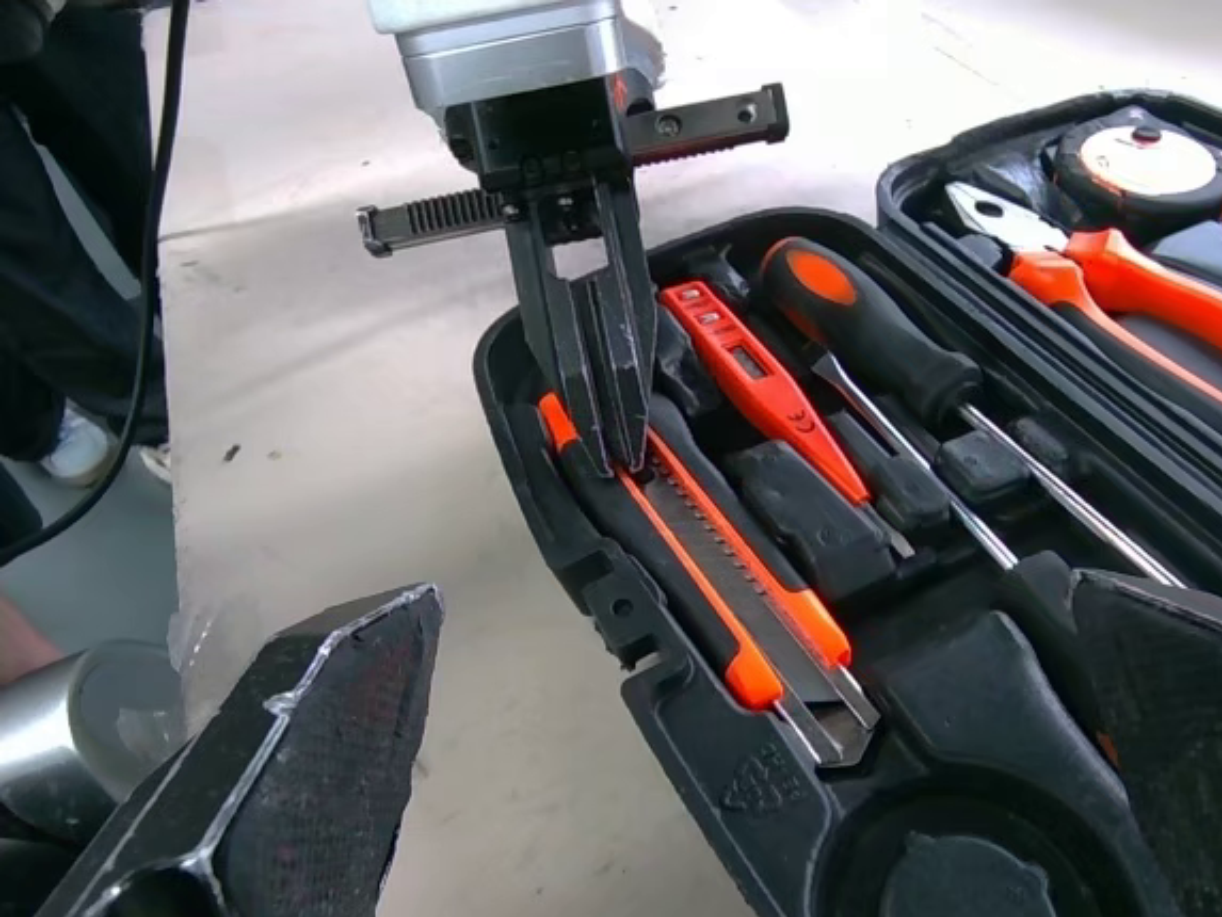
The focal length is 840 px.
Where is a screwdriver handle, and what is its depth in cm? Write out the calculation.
Position in the image: (822, 293)
Endpoints: (841, 359), (890, 300)
Apparent span = √((890 - 841)² + (359 - 300)²) = 77 px
Real span ≈ 2.1 cm
Distance = focal length × real span / apparent span = 840 × 2.1 / 77 = 22.9 cm
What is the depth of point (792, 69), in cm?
41.0
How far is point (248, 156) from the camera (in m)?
0.398
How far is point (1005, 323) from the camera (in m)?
0.215
